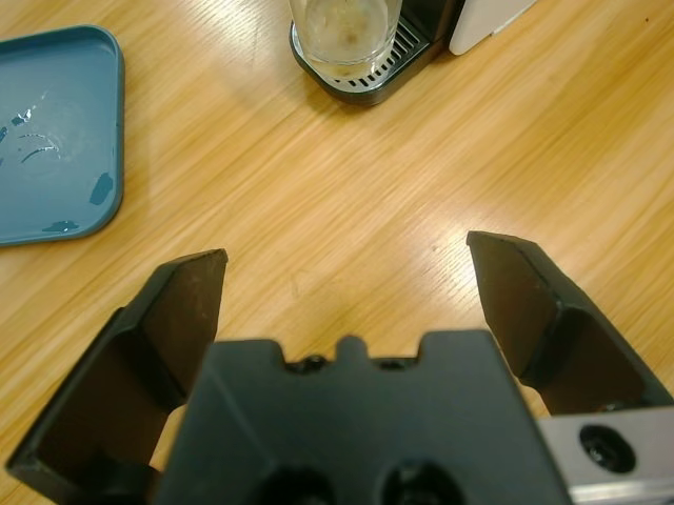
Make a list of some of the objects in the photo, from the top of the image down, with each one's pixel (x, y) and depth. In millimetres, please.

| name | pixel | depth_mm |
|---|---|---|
| black coffee machine | [425, 28] | 212 |
| clear glass cup | [341, 39] | 180 |
| blue tray | [61, 91] | 236 |

